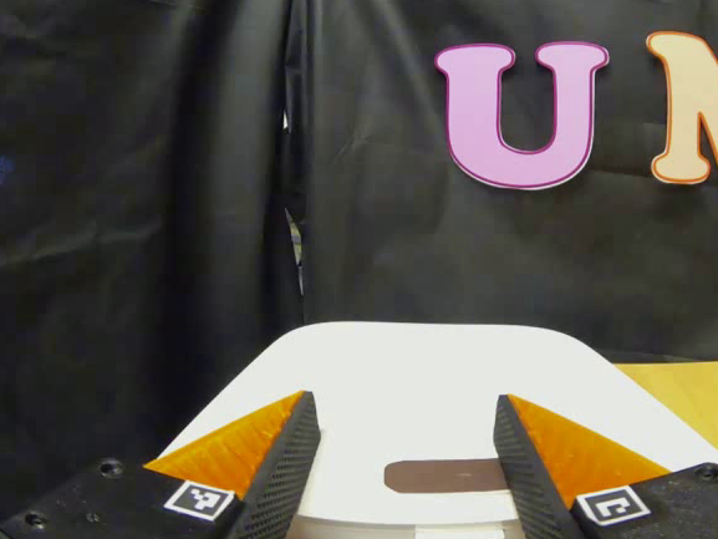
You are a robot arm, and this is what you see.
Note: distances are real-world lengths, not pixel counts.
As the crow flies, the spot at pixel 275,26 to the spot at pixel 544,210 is 59.9 centimetres.
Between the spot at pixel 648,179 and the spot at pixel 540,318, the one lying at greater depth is the spot at pixel 540,318.
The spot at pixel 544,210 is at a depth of 58.0 centimetres.
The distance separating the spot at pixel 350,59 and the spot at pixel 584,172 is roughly 46.1 centimetres.
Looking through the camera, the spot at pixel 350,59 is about 61.6 centimetres away.
